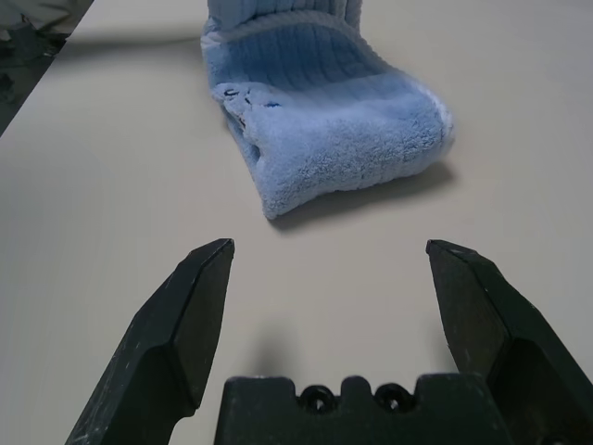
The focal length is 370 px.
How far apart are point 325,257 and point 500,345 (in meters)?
0.12

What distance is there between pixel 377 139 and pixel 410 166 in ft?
0.09

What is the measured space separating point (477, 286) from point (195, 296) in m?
0.07

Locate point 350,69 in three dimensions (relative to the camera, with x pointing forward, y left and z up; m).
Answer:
(0.272, -0.043, 0.115)

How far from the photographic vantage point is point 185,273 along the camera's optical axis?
95 mm

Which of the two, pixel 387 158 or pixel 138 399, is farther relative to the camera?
pixel 387 158

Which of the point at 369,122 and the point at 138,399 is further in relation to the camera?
the point at 369,122

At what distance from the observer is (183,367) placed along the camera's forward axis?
0.08 metres

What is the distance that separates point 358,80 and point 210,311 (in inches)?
8.46

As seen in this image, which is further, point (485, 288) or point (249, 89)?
point (249, 89)

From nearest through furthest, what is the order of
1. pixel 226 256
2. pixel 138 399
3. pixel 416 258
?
1. pixel 138 399
2. pixel 226 256
3. pixel 416 258

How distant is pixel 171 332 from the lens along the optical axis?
0.253 feet

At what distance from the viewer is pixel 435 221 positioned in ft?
0.67

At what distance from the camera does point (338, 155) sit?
0.649 feet

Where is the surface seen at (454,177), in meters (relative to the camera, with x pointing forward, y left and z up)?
(0.228, -0.101, 0.029)

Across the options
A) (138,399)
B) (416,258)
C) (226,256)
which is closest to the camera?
(138,399)

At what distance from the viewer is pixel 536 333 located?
75mm

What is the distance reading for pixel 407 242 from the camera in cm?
19.6

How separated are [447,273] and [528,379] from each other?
0.04 metres

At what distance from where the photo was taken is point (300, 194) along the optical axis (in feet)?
0.65

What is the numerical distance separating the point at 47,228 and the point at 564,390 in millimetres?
233

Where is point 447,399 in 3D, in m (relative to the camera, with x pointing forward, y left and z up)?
(0.060, -0.026, -0.029)

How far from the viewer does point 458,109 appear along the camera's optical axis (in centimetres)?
27.7
